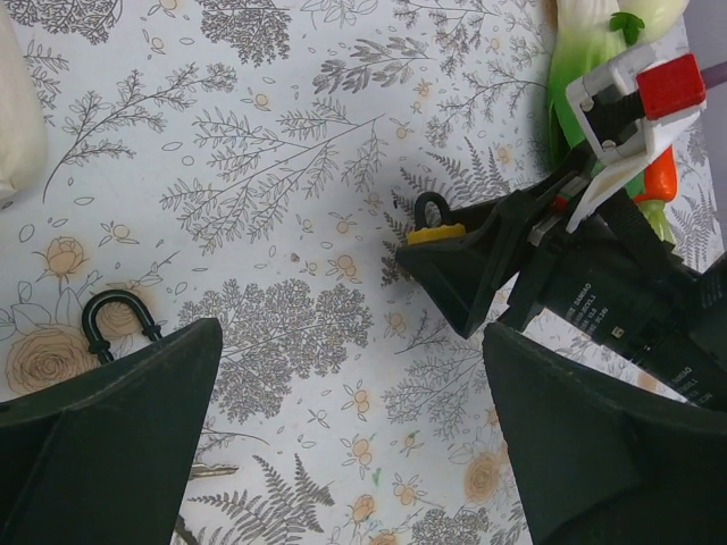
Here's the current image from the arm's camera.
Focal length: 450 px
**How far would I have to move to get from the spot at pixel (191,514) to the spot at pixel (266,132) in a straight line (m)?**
Approx. 0.236m

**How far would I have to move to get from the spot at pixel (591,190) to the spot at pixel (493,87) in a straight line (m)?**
Approx. 0.215m

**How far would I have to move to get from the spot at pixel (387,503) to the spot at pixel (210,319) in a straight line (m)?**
Approx. 0.249m

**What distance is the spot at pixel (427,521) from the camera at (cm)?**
Approx. 34.5cm

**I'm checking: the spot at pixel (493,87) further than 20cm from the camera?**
Yes

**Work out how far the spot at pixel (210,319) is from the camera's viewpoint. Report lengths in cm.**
Approx. 14.5cm

